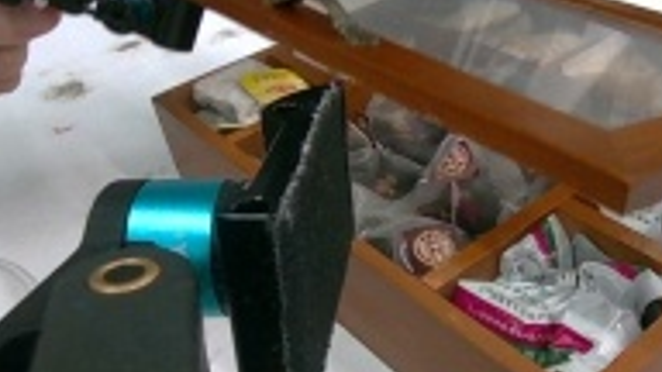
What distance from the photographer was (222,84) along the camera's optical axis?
1.172 ft

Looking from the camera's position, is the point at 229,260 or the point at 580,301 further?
the point at 580,301

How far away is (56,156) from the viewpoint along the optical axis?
442 millimetres

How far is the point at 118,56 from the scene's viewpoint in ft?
1.783

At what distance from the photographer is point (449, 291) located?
0.229 m

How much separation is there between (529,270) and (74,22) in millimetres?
488

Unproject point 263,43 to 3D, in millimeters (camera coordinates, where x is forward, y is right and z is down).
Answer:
(522, -43, -97)

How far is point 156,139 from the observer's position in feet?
1.438

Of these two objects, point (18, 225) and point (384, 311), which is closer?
point (384, 311)

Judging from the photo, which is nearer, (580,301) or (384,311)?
(580,301)

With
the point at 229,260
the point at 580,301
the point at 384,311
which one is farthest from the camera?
the point at 384,311

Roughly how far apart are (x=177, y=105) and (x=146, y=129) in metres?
0.099

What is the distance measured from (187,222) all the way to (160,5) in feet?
0.773

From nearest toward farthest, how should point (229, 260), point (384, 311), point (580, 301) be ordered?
point (229, 260)
point (580, 301)
point (384, 311)

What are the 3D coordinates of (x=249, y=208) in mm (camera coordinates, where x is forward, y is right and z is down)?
(84, -8, 2)

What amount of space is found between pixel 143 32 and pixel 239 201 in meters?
0.244

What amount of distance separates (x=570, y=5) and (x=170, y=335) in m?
0.329

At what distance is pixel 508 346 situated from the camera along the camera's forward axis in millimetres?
201

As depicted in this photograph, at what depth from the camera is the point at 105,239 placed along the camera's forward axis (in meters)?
0.090

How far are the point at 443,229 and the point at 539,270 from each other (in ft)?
0.151

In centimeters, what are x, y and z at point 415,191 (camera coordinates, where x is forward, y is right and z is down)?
(27.6, 3.2, 0.2)

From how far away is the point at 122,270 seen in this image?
0.263ft

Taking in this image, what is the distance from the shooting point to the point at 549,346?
209mm
